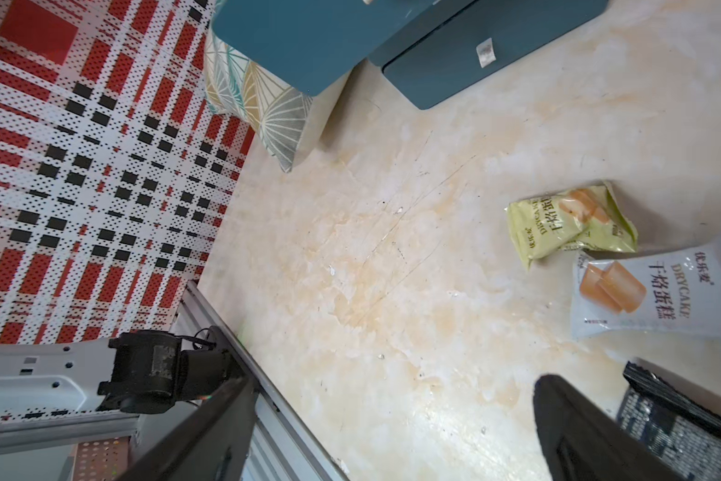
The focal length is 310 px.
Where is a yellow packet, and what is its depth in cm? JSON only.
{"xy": [572, 220], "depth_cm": 20.5}
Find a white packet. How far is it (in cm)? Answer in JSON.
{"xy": [686, 291], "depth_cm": 16.9}
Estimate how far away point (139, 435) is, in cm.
60.5
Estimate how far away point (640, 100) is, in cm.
22.4
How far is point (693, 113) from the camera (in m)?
0.20
